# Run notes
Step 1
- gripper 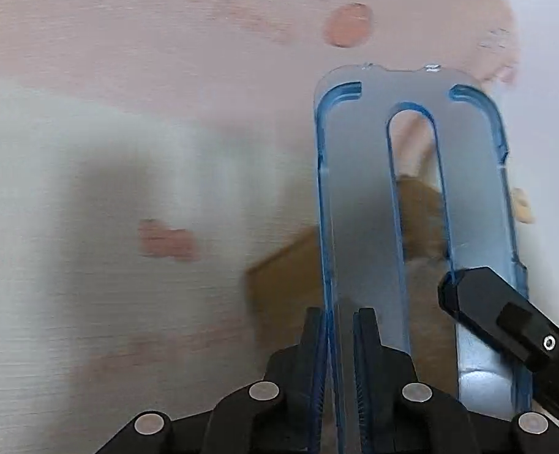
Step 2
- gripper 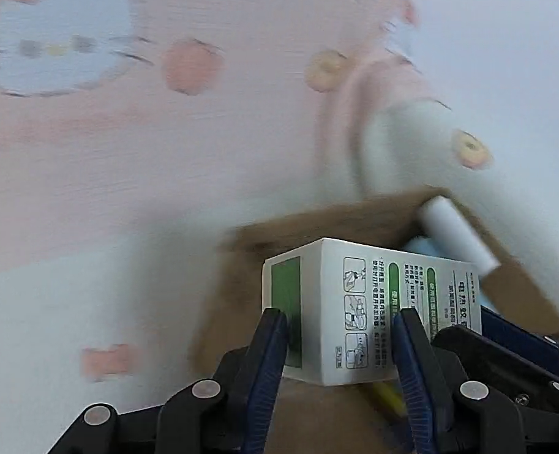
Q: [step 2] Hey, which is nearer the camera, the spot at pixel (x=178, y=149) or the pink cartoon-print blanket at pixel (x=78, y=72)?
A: pink cartoon-print blanket at pixel (x=78, y=72)
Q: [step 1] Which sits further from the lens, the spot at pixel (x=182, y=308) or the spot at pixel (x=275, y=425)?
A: spot at pixel (x=182, y=308)
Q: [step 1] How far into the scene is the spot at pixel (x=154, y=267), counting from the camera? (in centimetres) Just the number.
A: 31.2
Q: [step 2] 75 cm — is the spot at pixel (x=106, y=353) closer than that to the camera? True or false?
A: true
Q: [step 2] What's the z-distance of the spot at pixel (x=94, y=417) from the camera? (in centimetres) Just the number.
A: 7.3
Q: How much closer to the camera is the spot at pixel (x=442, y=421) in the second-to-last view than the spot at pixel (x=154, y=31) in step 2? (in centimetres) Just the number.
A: 29.5
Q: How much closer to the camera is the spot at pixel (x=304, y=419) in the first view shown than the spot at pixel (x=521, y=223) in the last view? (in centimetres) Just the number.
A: 31.1
